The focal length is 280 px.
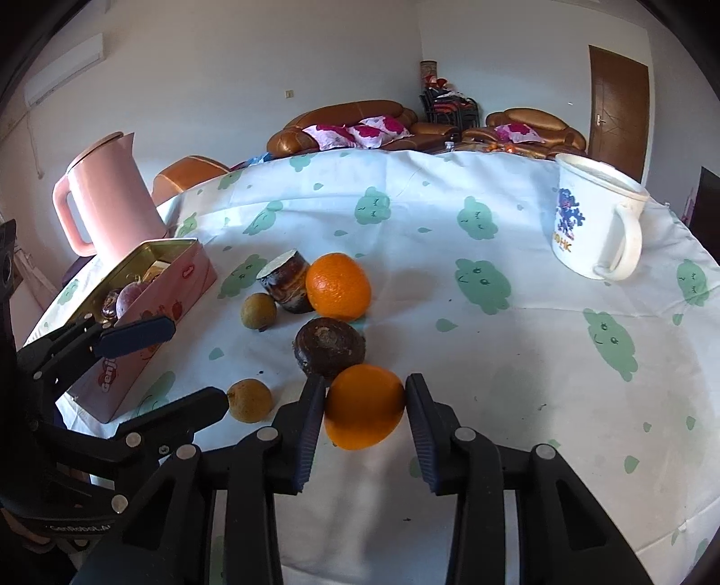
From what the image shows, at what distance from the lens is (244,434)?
13.5 centimetres

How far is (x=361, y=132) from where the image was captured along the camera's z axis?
221.9 cm

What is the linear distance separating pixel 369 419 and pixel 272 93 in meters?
3.02

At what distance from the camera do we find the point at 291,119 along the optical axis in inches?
89.57

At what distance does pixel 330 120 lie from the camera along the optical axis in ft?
7.53

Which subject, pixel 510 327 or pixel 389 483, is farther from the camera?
pixel 510 327

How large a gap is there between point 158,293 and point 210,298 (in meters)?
0.06

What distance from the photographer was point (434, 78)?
2.81 meters

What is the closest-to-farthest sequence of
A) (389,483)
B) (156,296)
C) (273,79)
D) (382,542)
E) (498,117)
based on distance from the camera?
(382,542)
(389,483)
(156,296)
(273,79)
(498,117)

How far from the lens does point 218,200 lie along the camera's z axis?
37.3 cm

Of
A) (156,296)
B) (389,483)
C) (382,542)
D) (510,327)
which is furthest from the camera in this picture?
(156,296)

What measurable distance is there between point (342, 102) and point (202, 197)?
3089 mm

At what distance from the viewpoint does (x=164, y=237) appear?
0.37 m

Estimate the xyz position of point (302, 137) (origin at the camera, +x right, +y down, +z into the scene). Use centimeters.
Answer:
(-54.9, -154.8, 208.7)

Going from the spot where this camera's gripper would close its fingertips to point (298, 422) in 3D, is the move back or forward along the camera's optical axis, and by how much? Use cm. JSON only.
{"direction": "back", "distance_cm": 4.4}

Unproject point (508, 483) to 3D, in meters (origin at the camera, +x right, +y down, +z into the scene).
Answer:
(0.043, 0.051, 0.062)

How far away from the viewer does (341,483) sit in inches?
4.46

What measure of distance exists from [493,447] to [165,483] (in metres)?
0.09

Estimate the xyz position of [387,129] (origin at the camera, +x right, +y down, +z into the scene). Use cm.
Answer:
(24.5, -186.2, 240.3)

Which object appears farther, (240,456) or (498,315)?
(498,315)

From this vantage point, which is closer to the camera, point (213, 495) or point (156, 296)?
point (213, 495)

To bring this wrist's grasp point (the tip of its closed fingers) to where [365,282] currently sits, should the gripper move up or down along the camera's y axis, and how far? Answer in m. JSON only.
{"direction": "up", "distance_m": 0.054}

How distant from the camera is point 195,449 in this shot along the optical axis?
0.06 metres

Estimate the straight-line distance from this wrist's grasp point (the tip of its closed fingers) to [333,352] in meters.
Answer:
0.03

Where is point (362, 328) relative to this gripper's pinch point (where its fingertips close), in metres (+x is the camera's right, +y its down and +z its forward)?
(-0.002, -0.024, 0.054)

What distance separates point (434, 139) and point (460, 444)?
3164mm
